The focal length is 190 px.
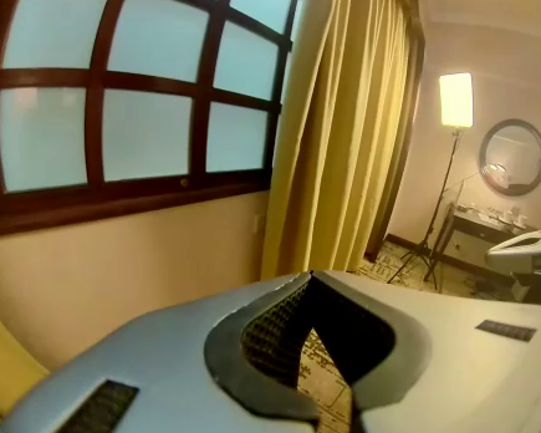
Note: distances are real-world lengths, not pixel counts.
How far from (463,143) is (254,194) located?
2.112 m

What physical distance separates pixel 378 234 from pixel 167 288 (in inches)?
69.63

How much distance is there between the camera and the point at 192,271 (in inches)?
26.36

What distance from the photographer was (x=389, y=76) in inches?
35.00

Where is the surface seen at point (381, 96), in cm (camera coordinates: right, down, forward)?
(62.4, -68.6, 81.2)

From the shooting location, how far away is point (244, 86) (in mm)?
521

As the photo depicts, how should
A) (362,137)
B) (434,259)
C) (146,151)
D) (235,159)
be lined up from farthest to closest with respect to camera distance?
(434,259) > (362,137) > (235,159) > (146,151)

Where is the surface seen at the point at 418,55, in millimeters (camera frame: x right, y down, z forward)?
(1201, -1331, 887)

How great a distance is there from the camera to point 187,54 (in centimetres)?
37.6

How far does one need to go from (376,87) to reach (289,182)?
2.673 feet

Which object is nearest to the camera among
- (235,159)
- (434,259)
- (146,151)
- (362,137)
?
(146,151)

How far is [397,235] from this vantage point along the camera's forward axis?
196.5 cm

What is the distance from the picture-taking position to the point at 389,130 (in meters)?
1.089

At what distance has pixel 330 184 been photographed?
80.2 centimetres

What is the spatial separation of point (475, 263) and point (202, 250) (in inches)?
104.02

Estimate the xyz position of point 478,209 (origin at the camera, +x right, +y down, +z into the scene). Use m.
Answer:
(2.078, 0.048, 1.219)

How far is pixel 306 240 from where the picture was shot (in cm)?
72.8

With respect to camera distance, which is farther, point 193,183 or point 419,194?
point 419,194

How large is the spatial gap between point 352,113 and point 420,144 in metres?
1.495

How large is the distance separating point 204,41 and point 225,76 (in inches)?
4.68

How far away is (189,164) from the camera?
1.757ft

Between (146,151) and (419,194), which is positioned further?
(419,194)

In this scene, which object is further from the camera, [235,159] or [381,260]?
[381,260]
